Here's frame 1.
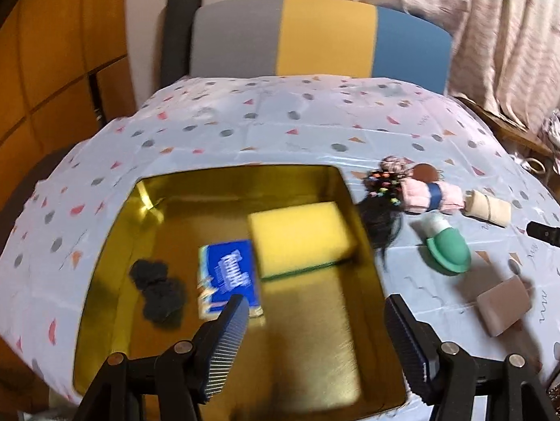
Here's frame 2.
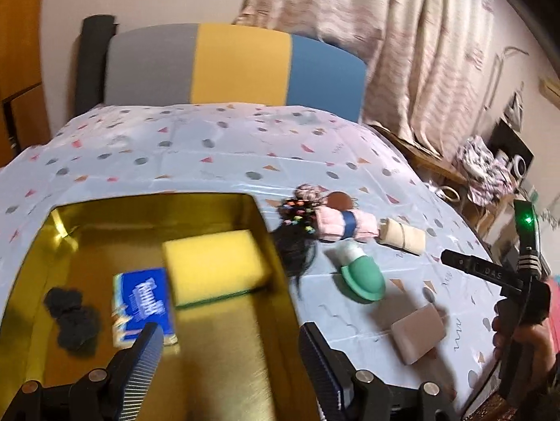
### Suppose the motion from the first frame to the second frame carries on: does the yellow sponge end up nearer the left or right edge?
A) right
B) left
B) left

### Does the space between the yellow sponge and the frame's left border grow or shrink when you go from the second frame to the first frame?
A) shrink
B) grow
B) grow

